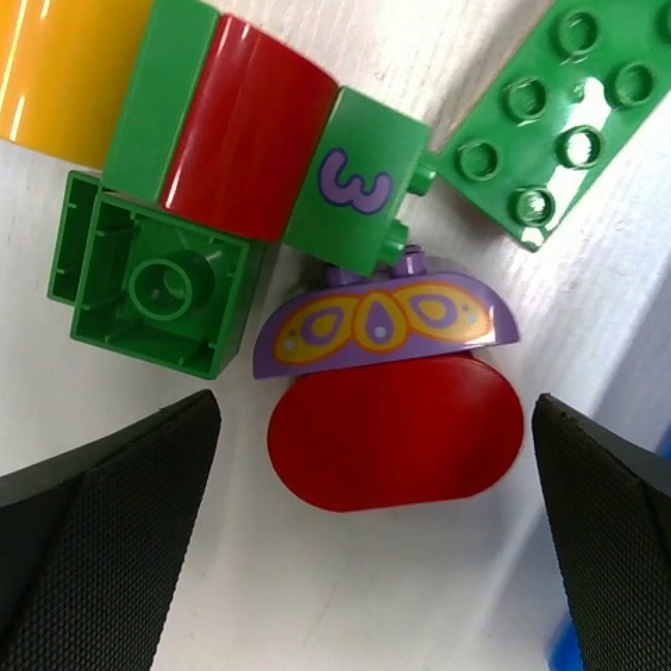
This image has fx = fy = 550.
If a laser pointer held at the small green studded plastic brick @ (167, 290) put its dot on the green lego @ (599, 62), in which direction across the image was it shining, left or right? Right
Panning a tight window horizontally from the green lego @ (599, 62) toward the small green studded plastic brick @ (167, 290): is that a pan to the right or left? Left
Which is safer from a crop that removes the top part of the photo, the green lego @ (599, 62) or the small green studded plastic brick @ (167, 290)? The small green studded plastic brick
